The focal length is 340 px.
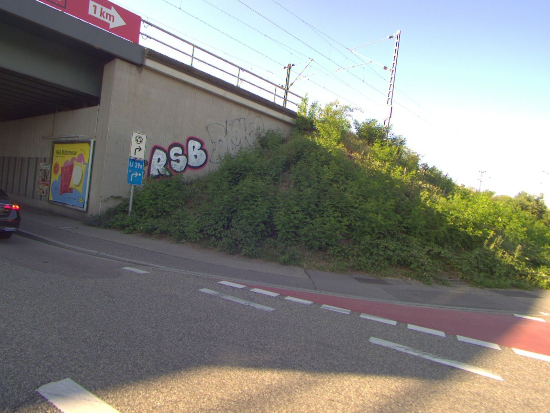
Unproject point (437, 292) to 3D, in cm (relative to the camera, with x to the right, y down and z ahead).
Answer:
(399, 204, 855)

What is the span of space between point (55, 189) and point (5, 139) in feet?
28.3

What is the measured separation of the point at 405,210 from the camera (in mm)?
12429

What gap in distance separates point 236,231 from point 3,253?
5.30 meters

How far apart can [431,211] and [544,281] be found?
12.3ft

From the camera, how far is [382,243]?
417 inches

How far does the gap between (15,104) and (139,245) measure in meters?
13.4

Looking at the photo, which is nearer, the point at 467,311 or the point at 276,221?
the point at 467,311

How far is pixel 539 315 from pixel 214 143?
13015 millimetres

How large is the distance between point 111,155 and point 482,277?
13.0 metres

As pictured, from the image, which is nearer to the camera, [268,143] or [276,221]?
[276,221]

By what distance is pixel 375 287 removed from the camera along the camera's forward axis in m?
8.34

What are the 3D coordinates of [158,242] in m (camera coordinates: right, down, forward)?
(-3.54, 1.05, 10.08)

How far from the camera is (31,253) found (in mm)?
7271

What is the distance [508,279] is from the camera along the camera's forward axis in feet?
34.5

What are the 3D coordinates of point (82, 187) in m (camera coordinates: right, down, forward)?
(-7.66, -0.73, 13.14)

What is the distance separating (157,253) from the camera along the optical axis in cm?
877

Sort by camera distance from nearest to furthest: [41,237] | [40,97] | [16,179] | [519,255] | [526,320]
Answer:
[526,320] → [41,237] → [519,255] → [40,97] → [16,179]

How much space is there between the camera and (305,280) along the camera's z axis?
8.02 meters

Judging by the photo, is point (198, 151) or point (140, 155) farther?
point (198, 151)

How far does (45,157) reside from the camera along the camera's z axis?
15849 millimetres

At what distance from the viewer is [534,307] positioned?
27.2 feet

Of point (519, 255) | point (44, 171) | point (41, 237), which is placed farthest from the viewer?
point (44, 171)
